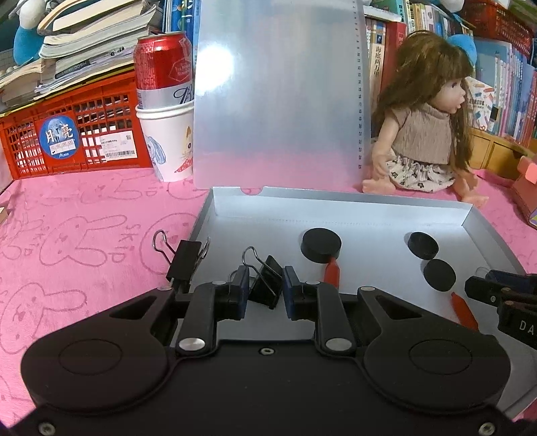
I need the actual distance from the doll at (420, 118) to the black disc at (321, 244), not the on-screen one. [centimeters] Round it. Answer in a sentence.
I get 24 cm.

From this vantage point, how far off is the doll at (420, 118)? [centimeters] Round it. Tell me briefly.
Looks like 28 cm.

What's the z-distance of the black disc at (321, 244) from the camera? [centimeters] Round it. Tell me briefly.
About 21 cm from the camera.

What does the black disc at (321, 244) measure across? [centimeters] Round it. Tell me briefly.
roughly 3 cm

